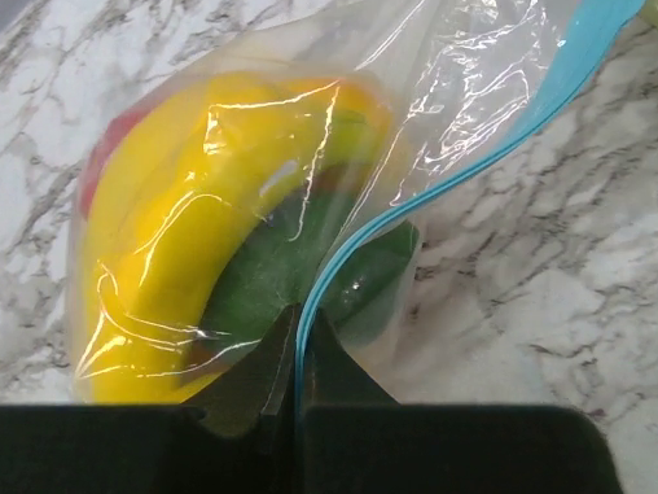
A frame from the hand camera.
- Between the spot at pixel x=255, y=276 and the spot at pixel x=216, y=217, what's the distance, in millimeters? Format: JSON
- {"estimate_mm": 22}
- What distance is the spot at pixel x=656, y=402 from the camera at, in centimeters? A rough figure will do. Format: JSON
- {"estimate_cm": 22}
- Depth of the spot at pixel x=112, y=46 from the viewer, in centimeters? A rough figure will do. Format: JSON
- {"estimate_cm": 41}
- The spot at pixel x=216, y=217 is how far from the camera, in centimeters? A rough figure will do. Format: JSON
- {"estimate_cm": 16}
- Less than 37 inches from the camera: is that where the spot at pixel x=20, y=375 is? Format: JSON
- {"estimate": true}
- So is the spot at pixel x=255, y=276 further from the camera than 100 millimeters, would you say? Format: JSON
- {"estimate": true}
